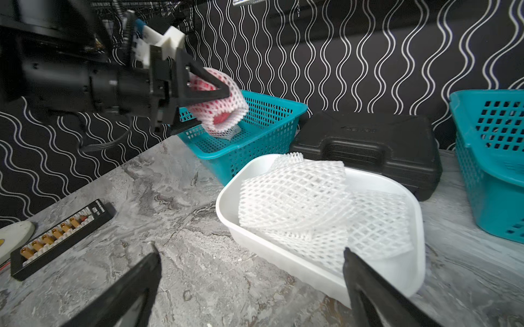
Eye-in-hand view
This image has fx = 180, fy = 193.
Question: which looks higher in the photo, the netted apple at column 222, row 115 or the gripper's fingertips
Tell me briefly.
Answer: In the photo, the netted apple at column 222, row 115 appears higher than the gripper's fingertips.

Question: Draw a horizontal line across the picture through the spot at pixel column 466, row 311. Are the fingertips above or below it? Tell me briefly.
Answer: The fingertips appear above the spot at pixel column 466, row 311 in the picture.

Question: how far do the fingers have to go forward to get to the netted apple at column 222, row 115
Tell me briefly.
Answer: Close to 9.3in.

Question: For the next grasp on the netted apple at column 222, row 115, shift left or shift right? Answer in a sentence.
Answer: I'd say left.

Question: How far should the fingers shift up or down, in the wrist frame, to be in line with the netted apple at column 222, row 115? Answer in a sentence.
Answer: Jog 0.5in up.

